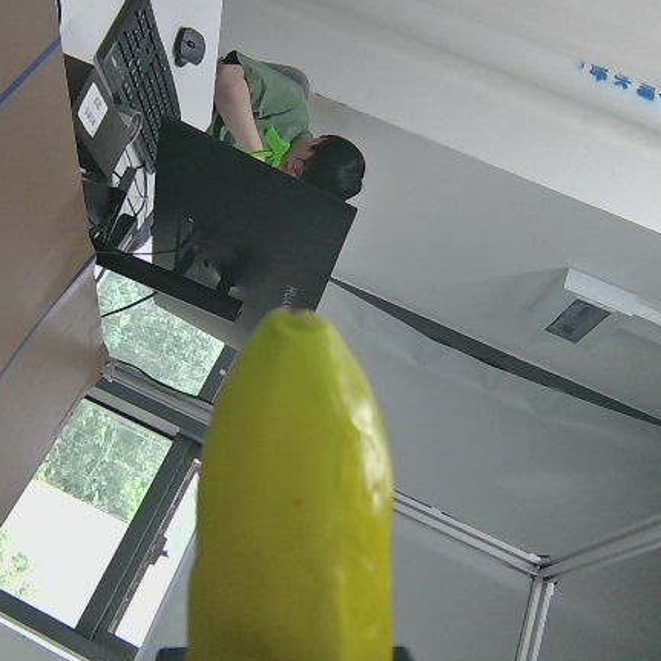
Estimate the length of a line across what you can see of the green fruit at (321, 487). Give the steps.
Real size ≈ 3.4 cm
Endpoints: (200, 487), (391, 487)
Size in the image = 391 - 200 = 191 px
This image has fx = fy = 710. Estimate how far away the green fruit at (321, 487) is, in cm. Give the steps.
Depth = focal length × real size / size in the image = 710 × 3.4 / 191 = 12.6 cm
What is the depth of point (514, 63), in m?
2.340
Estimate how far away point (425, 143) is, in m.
2.298
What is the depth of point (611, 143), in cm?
229.4
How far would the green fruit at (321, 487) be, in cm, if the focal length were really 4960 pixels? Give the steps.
Depth = focal length × real size / size in the image = 4960 × 3.4 / 191 = 88.3 cm
